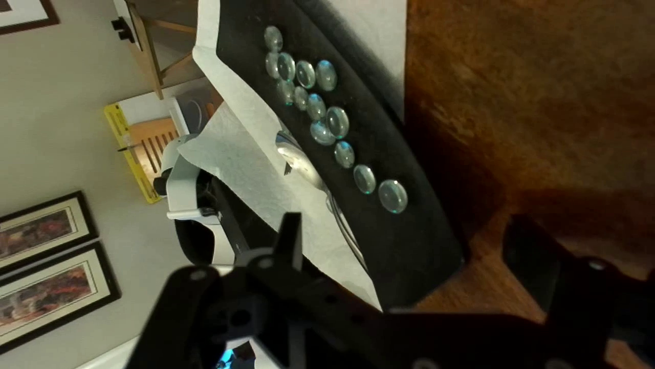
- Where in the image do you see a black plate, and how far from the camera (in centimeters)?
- (381, 153), 21.2 centimetres
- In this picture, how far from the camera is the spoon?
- 30.4 centimetres or so.
